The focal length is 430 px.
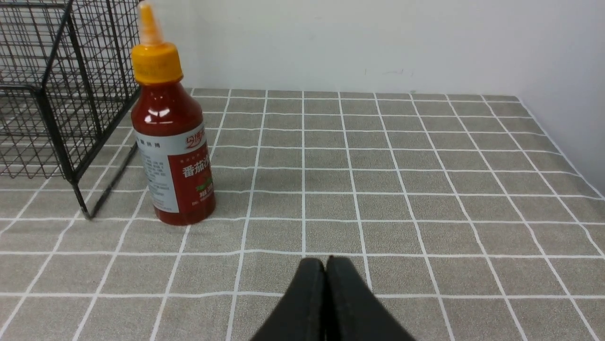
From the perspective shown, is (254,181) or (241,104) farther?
(241,104)

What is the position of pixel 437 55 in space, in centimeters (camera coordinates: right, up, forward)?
(18.8, 16.7, 59.9)

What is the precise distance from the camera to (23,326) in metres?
0.29

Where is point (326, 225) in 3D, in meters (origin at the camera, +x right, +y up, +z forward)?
(0.021, -0.045, 0.388)

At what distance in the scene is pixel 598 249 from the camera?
381mm

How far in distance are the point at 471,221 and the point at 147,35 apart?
0.32m

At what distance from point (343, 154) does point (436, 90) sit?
23.2 cm

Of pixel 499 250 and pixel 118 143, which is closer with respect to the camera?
pixel 499 250

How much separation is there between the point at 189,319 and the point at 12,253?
162mm

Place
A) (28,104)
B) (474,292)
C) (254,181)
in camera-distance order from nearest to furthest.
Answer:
(474,292) < (254,181) < (28,104)

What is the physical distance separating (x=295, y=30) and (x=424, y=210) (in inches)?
11.80

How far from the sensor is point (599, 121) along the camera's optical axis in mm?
600

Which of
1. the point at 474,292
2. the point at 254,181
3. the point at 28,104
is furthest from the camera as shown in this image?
the point at 28,104

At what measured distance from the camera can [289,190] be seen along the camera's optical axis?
0.43 metres

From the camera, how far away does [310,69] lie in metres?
0.61

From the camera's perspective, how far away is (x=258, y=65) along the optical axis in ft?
1.96

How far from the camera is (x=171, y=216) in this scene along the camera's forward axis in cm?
37.0

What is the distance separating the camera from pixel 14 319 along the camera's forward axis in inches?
11.44

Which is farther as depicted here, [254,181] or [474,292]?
[254,181]

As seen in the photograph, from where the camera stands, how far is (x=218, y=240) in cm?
36.4

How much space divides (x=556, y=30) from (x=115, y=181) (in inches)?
22.82

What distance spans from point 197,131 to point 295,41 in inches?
11.39

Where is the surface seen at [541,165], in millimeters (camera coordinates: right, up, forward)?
(270, 11, 488)
